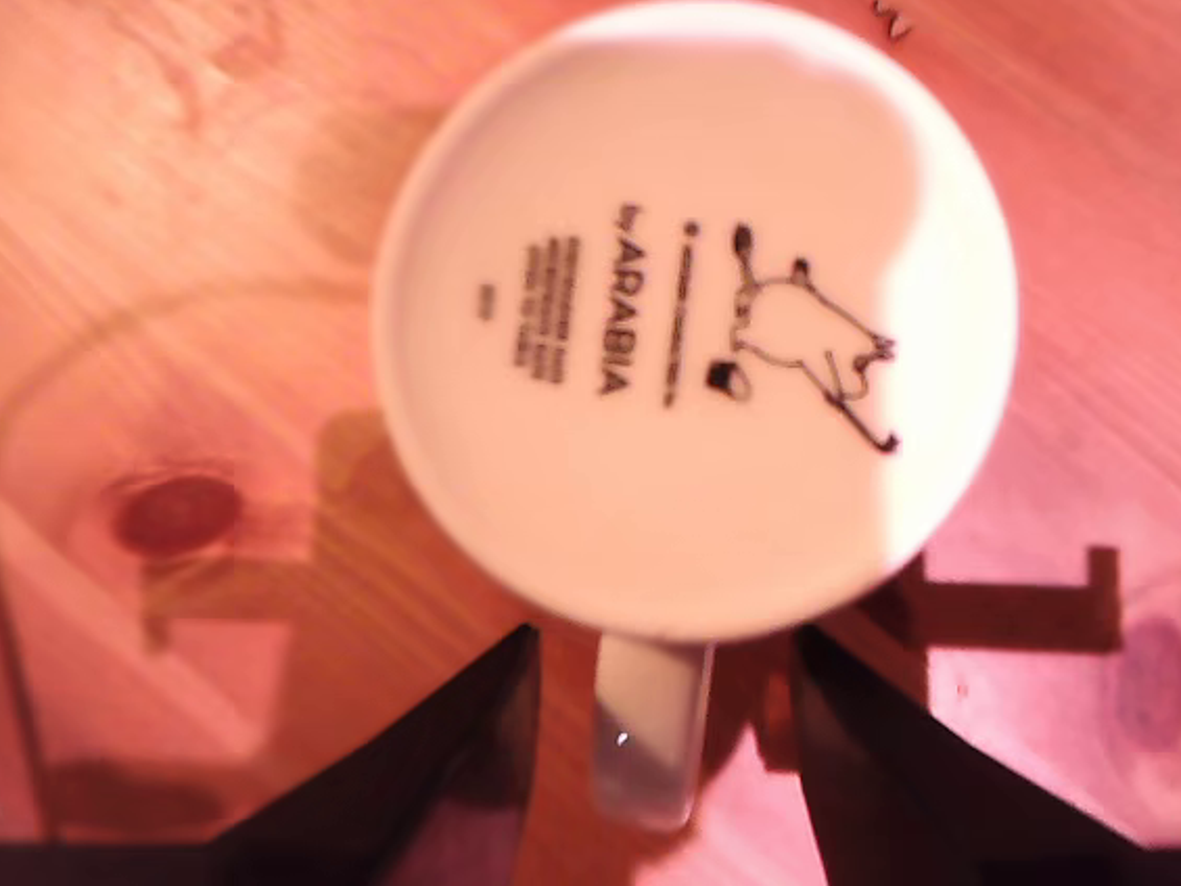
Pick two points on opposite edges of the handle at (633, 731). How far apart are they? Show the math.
Physical span: about 1.5 cm
Edges: (594, 728), (704, 739)
Span in the image = sqrt((704 - 594)^2 + (739 - 728)^2) = 111 px
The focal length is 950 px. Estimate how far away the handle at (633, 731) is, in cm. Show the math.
Depth = focal length * physical span / span in the image = 950 * 1.5 / 111 = 12.8 cm
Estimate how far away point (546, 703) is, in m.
0.185
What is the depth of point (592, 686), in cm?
18.4
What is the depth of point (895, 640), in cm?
17.8
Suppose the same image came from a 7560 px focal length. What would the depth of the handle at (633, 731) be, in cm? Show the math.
Depth = focal length * physical span / span in the image = 7560 * 1.5 / 111 = 102.2 cm
